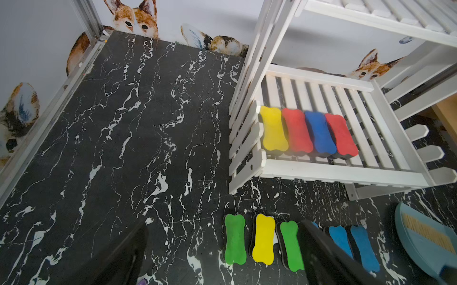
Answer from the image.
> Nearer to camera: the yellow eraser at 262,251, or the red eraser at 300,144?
The red eraser
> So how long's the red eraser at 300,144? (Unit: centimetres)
Around 6.5 centimetres
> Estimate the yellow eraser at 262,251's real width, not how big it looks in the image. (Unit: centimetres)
Around 3.4 centimetres
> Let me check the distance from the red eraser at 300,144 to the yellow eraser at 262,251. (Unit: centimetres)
Around 18.9 centimetres
